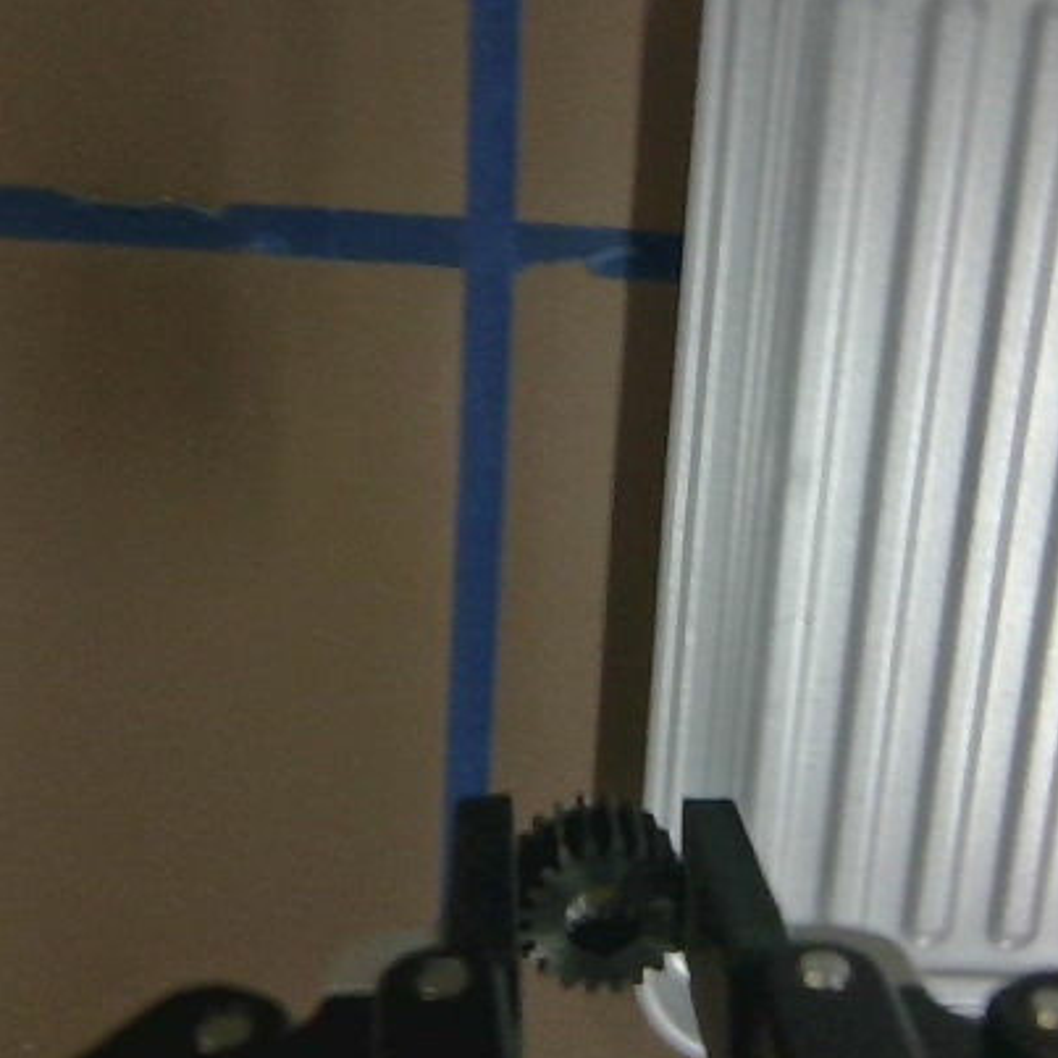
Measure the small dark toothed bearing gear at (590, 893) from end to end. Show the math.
Actual span ≈ 1.8 cm
Edge pixels: (521, 893), (681, 893)
Span in pixels = 681 − 521 = 160 px
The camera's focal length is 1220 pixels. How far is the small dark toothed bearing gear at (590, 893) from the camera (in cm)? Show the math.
Depth = focal length × actual span / span in pixels = 1220 × 1.8 / 160 = 13.7 cm
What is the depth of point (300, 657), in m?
0.26
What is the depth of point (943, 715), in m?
0.27
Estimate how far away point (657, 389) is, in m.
0.25
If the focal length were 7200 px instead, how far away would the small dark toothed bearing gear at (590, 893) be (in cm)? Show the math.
Depth = focal length × actual span / span in pixels = 7200 × 1.8 / 160 = 81.0 cm
